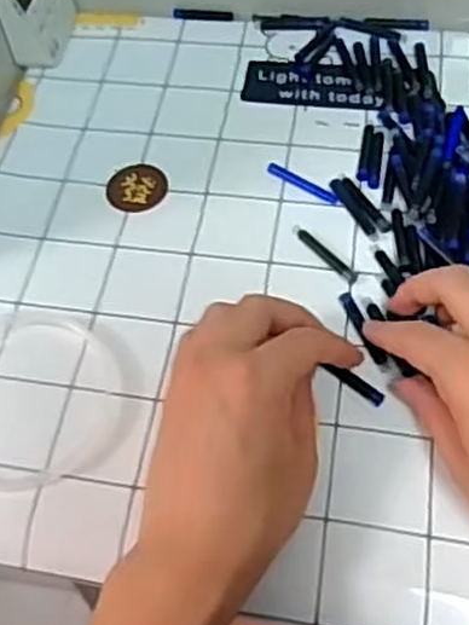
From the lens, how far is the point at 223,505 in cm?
36.2

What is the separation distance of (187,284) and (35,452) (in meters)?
0.130

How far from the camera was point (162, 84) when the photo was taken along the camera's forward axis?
1.945 ft

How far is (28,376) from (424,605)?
23.3cm

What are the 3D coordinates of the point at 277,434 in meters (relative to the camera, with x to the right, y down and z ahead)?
(0.019, 0.054, 0.380)

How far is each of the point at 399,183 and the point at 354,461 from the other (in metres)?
0.182

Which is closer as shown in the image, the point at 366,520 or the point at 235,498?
the point at 235,498

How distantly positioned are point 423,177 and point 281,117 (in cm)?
11.3

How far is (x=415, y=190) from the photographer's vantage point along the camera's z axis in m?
0.512

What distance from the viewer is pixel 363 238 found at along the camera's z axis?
50.5cm

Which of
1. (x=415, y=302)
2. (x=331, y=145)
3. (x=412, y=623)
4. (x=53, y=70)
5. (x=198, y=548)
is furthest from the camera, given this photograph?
(x=53, y=70)

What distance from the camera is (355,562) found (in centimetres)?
41.3

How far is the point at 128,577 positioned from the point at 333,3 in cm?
43.7

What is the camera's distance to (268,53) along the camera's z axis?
0.602 m

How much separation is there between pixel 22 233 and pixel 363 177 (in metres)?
0.221

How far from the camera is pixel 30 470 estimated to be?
0.435 m

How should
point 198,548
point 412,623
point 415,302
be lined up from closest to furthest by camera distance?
1. point 198,548
2. point 412,623
3. point 415,302

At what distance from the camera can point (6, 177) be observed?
1.806ft

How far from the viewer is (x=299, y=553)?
0.415m

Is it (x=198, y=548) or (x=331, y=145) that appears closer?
(x=198, y=548)

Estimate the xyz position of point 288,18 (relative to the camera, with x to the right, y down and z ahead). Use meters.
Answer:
(0.042, -0.225, 0.619)

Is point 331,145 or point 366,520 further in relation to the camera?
point 331,145

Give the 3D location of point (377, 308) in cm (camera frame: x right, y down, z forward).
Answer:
(8.0, -0.3, 47.5)
